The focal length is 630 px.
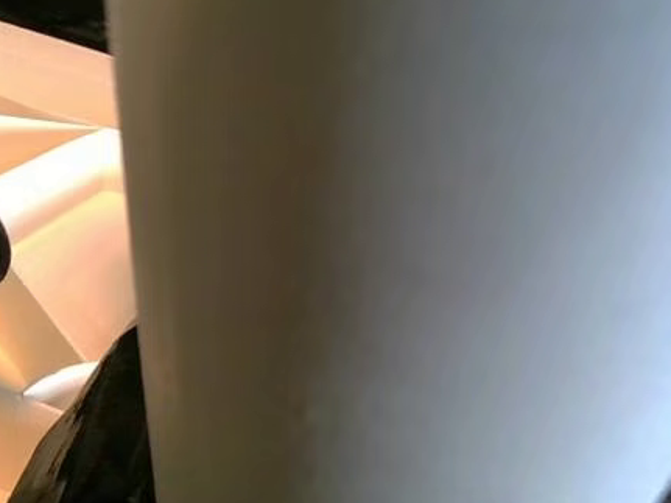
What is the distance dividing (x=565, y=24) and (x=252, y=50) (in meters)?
0.021

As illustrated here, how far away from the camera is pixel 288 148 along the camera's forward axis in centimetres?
4.5

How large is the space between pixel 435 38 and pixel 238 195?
0.018 meters

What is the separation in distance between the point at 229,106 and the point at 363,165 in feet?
0.035

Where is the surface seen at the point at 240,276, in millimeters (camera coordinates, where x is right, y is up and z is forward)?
(-8, -2, 50)

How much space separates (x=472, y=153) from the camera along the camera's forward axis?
45mm

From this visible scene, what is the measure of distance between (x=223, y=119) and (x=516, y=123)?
0.021 m

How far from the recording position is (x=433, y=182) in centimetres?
4.6

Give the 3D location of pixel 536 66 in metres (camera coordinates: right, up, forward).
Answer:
(0.013, 0.012, 0.043)

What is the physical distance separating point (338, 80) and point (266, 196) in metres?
0.010

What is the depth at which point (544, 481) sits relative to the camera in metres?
0.054

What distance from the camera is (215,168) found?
4.8 centimetres

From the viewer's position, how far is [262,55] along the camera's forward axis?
4.3 centimetres

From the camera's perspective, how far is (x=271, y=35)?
0.140 ft

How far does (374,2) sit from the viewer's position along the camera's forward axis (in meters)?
0.041

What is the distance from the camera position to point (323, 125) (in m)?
0.044

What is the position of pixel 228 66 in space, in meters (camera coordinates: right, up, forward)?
(-0.008, 0.013, 0.044)
